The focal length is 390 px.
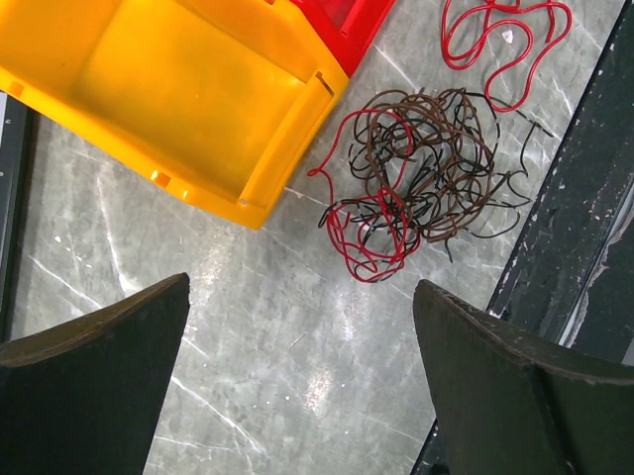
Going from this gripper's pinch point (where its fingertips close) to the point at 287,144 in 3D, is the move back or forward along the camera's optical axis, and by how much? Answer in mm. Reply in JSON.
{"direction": "forward", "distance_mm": 98}

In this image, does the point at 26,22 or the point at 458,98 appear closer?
the point at 26,22

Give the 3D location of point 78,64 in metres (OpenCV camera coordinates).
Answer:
(-0.164, -0.122, 0.266)

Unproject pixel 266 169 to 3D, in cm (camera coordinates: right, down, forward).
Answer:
(-3.1, -4.4, 24.5)

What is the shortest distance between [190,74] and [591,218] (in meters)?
0.325

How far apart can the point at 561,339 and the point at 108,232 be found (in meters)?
0.360

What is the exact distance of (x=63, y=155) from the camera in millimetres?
280

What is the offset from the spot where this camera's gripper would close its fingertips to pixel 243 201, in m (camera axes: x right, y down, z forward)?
(-0.039, -0.042, 0.094)

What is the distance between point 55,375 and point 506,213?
1.000ft

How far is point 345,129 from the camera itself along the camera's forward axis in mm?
289

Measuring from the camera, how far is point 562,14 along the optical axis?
291mm

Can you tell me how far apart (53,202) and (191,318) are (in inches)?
5.18

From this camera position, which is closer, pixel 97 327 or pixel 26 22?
pixel 97 327

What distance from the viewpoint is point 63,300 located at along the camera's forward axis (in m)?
0.287

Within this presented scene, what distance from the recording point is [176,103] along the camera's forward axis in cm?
27.9

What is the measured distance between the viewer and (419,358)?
1.000 ft

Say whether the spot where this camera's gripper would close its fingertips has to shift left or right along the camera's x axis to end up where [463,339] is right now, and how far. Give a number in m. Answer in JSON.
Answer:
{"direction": "right", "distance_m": 0.044}

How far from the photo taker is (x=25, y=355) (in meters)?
0.073

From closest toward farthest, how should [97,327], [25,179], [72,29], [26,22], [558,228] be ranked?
[97,327] → [26,22] → [72,29] → [25,179] → [558,228]

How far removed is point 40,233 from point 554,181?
1.284 ft

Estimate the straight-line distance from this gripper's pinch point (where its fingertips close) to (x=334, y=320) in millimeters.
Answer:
157

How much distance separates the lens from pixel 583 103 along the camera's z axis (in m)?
0.296

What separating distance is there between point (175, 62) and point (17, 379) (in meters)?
0.266

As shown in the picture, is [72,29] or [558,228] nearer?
[72,29]

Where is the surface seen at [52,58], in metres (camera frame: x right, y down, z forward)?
(-0.165, -0.114, 0.241)

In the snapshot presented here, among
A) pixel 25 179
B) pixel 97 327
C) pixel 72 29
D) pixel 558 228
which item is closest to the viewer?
pixel 97 327

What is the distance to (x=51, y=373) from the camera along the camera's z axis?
0.237 ft
